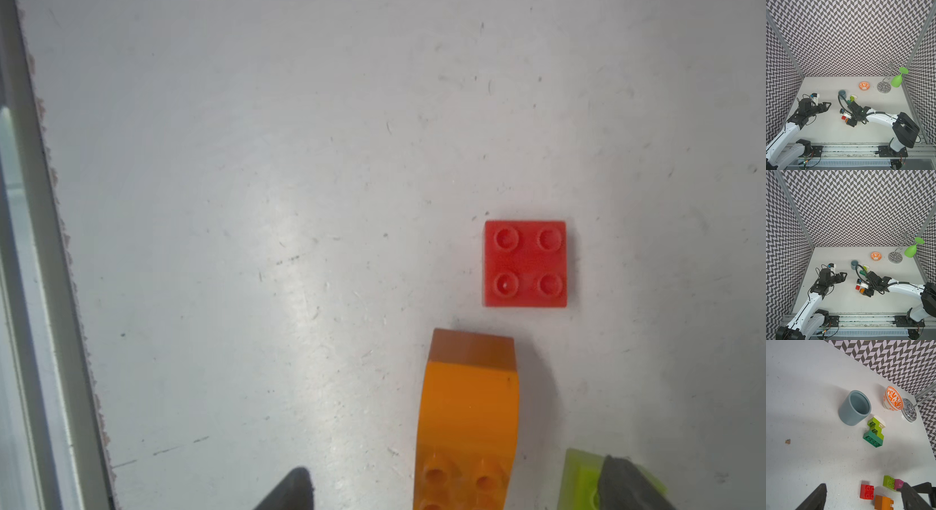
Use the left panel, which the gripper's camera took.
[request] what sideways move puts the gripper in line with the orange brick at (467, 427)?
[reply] 6 mm right.
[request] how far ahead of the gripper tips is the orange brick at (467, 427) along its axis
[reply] 25 mm.
